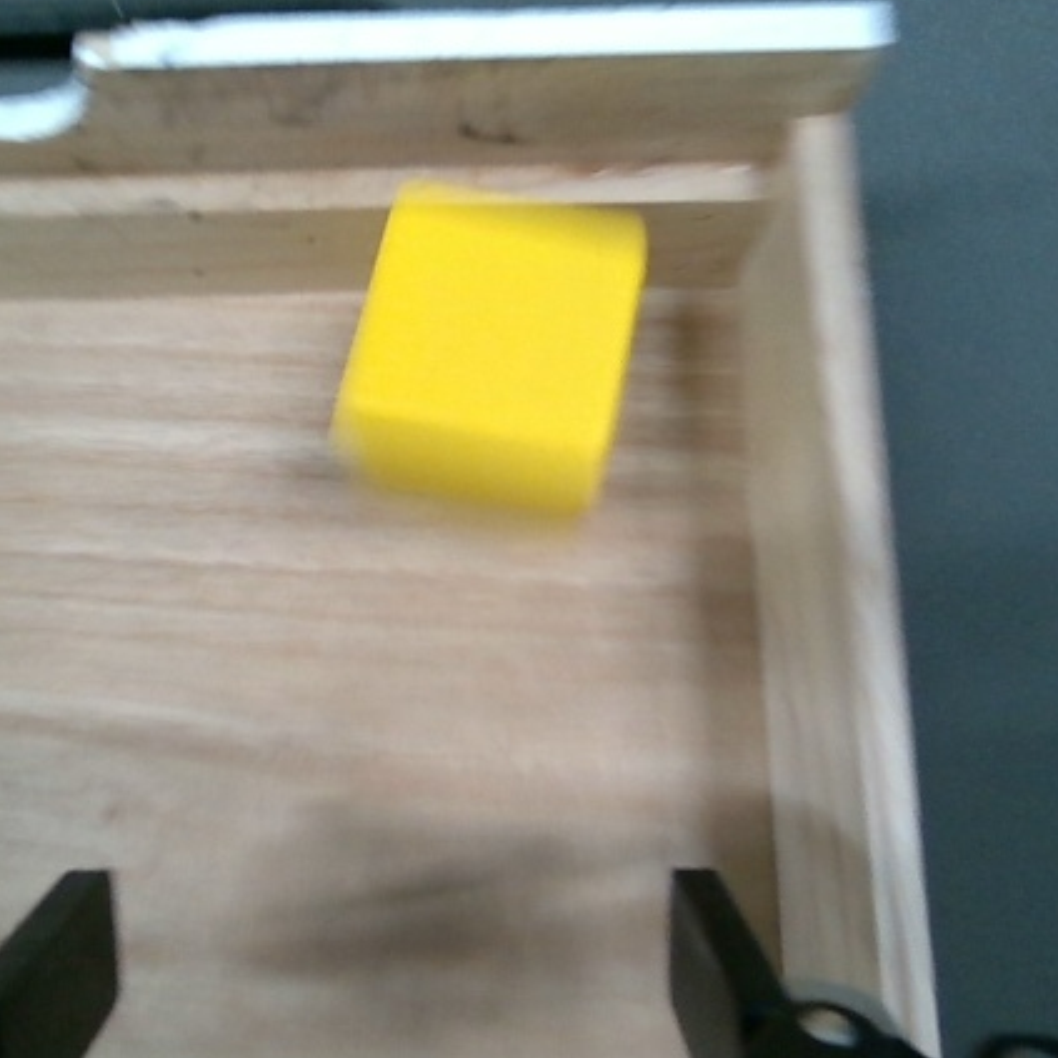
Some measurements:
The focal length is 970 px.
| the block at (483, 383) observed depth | 181 mm |
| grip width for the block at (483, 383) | 50 mm |
